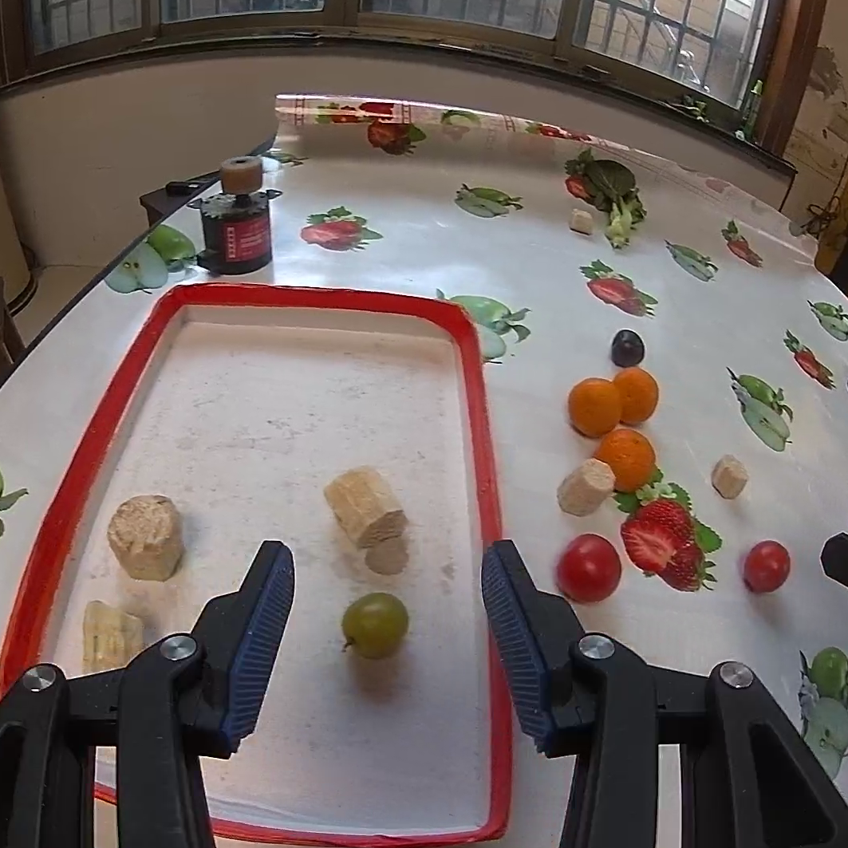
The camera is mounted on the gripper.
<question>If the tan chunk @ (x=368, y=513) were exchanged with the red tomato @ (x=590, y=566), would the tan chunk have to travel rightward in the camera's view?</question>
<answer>Yes</answer>
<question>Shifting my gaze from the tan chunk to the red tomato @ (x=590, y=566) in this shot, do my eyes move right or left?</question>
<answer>Right</answer>
